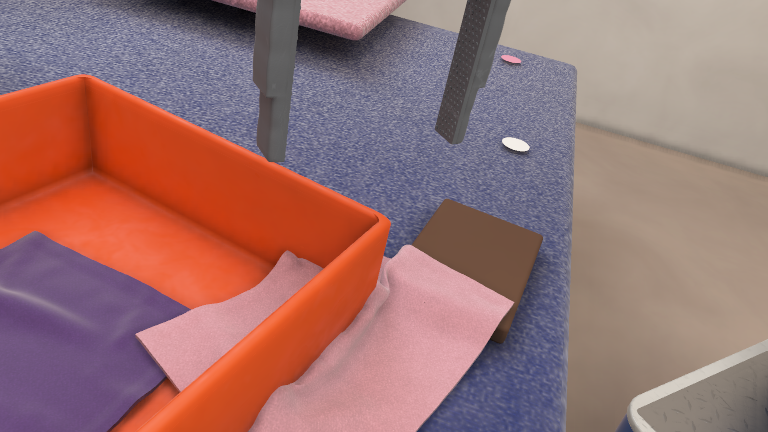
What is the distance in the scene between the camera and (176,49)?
1204 millimetres

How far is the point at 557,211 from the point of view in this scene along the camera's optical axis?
0.96 m

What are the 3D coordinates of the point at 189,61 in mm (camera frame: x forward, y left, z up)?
(1168, 376, 298)

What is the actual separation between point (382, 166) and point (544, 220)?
267 millimetres

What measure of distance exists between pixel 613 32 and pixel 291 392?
6.923 ft

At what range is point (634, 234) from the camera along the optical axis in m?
1.78

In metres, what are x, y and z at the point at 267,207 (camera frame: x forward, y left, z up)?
(0.666, 0.128, 0.009)

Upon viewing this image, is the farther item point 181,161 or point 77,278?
point 181,161

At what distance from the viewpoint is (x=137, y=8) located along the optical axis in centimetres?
135.3

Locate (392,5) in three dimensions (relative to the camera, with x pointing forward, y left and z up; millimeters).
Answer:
(1409, -20, 490)

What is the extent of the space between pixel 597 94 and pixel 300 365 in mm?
2122

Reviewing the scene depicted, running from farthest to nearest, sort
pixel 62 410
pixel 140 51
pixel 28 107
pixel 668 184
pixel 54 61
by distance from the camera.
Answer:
pixel 668 184, pixel 140 51, pixel 54 61, pixel 28 107, pixel 62 410

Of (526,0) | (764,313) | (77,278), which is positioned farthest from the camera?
(526,0)

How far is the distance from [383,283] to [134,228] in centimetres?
30.3

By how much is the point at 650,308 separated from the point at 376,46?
3.055 ft

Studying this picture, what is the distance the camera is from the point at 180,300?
0.63 metres

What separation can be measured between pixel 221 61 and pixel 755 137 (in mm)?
2030

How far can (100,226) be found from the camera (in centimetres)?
70.6

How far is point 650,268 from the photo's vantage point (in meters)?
1.65

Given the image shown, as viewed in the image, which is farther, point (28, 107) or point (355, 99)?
point (355, 99)

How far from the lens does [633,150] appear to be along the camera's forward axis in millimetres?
2304

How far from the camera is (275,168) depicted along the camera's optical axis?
0.64m

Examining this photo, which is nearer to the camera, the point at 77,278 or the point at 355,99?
the point at 77,278
